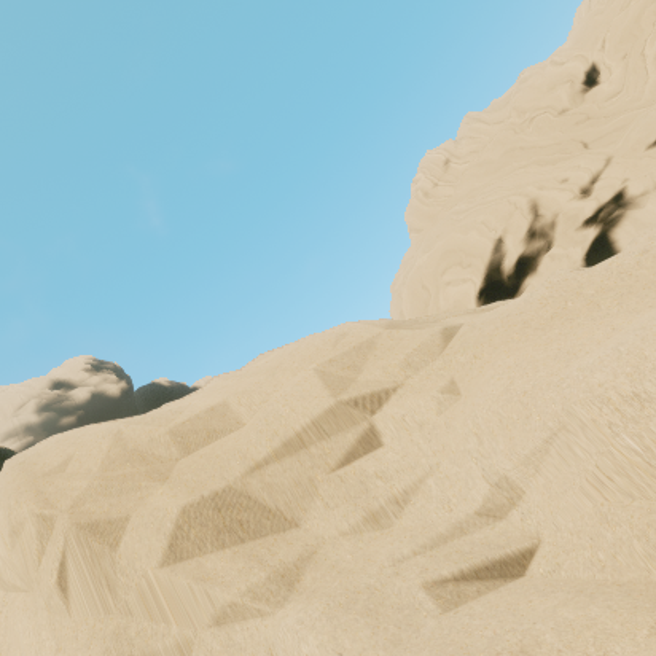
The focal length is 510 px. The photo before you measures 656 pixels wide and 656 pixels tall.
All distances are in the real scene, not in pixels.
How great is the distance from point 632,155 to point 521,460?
4094 centimetres

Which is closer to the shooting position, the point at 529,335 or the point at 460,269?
the point at 529,335

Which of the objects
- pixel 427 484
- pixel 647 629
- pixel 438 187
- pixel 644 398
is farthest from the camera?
pixel 438 187

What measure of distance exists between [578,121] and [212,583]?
160 ft

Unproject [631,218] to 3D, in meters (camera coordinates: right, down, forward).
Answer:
(19.02, -6.83, 34.06)

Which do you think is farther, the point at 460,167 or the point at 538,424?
the point at 460,167

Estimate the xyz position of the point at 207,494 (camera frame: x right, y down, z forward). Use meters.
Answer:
(-0.53, 0.73, 2.17)

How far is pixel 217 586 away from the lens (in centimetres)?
183

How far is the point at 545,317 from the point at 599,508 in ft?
2.75

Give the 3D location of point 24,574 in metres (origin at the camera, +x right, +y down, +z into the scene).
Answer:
(-1.52, 1.23, 2.40)

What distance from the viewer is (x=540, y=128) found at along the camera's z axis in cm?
4449

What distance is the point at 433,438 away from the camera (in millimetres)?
2080

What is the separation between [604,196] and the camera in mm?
34385

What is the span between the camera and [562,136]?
1692 inches

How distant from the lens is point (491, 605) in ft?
4.91

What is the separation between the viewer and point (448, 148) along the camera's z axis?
174 feet

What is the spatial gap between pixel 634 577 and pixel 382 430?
101cm

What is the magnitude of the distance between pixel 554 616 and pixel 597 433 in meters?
0.51

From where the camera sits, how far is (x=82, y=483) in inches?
95.7

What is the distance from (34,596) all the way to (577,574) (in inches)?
94.0

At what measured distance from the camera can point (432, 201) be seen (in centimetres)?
4988

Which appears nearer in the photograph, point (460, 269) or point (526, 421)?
point (526, 421)

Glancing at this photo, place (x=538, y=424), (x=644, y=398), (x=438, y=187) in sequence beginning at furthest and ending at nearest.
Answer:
(x=438, y=187) > (x=538, y=424) > (x=644, y=398)
